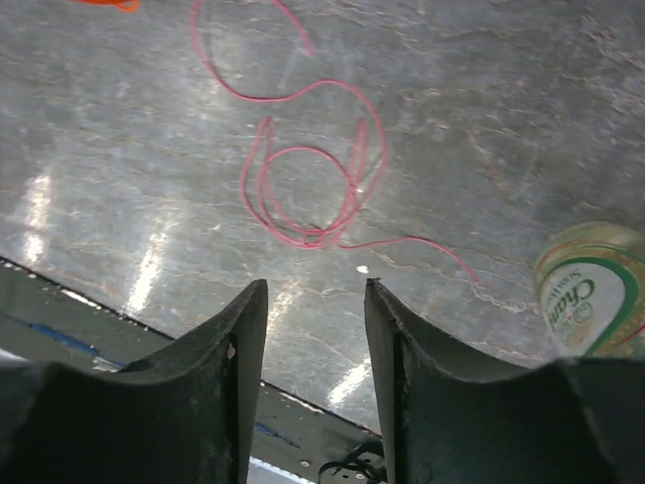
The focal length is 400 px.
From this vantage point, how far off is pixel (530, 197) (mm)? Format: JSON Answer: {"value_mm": 214}
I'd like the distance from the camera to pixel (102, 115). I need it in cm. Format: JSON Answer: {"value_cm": 22.4}
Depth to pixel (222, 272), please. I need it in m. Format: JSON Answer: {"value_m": 0.277}
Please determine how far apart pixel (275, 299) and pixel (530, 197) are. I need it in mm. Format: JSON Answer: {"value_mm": 175}
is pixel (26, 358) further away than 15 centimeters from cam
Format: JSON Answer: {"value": true}
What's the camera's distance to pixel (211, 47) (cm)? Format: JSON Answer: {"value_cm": 19.6}
